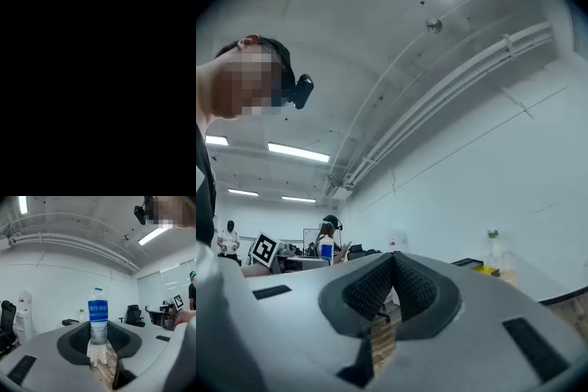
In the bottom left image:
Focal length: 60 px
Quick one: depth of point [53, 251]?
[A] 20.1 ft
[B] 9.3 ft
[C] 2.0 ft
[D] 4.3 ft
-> [D] 4.3 ft
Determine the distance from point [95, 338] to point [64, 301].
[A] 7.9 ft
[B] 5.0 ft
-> [B] 5.0 ft
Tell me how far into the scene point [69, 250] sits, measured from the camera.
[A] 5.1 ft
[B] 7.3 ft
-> [A] 5.1 ft
